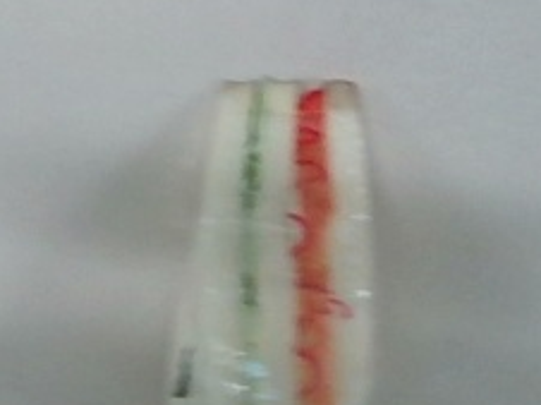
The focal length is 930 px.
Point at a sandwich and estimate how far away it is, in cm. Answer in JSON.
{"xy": [283, 300], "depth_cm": 31.6}
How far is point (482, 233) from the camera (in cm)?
33.2
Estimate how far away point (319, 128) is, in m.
0.318
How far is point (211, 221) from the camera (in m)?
0.325
